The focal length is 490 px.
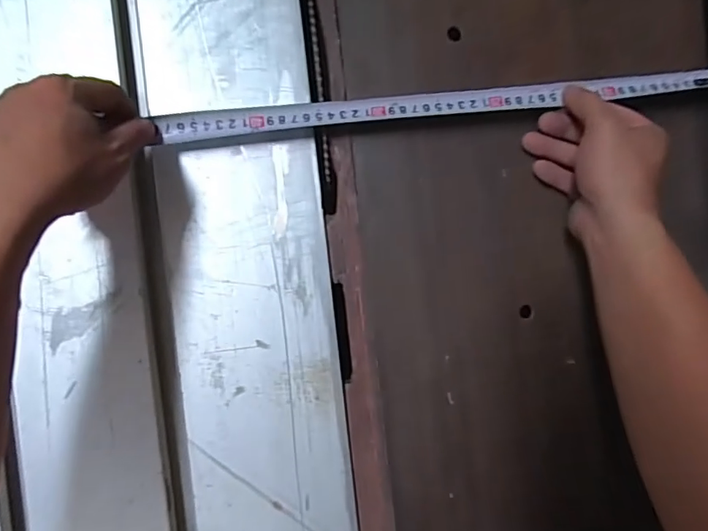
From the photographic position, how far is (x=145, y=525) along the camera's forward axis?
16.17 inches

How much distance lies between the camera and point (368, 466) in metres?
0.423

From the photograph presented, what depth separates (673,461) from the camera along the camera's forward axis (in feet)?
0.963

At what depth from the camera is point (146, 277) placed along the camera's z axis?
0.414 metres

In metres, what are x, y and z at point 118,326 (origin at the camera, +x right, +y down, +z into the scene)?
(-0.191, 0.049, 0.406)

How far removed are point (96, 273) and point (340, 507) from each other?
0.924 feet

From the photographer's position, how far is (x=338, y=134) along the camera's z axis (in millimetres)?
422

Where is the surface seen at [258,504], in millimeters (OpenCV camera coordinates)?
(-79, 201, 416)

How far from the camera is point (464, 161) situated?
1.392ft

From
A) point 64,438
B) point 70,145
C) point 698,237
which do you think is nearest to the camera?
point 70,145

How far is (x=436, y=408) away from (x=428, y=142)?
0.755ft

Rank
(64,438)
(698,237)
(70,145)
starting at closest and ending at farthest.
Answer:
(70,145) → (64,438) → (698,237)

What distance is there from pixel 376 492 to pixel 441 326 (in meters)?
0.153

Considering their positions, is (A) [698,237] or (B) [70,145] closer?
(B) [70,145]

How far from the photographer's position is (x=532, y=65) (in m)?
0.440

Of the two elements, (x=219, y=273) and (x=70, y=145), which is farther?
(x=219, y=273)

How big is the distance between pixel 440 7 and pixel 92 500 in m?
0.507

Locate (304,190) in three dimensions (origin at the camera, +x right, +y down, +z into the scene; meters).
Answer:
(-0.042, -0.064, 0.419)

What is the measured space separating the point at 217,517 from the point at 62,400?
0.158 metres

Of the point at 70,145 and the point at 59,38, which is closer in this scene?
the point at 70,145

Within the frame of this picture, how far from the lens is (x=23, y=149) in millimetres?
282

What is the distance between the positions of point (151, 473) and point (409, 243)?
287mm

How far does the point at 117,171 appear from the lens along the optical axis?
12.74 inches
